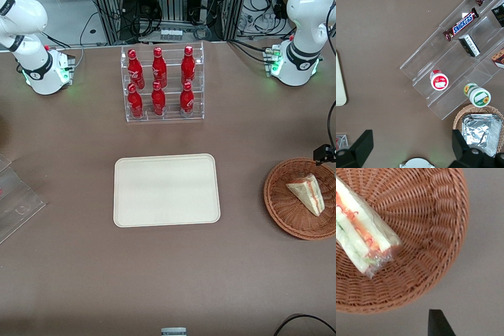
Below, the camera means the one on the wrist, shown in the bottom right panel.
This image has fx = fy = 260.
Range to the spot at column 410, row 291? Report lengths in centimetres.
about 38.6 cm
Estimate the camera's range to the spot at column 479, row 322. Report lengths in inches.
about 18.9 in
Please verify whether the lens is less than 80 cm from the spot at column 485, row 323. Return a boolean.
true
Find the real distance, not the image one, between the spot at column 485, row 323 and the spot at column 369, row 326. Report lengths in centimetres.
about 20.0 cm
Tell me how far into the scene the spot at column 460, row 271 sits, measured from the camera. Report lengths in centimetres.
about 44.4 cm
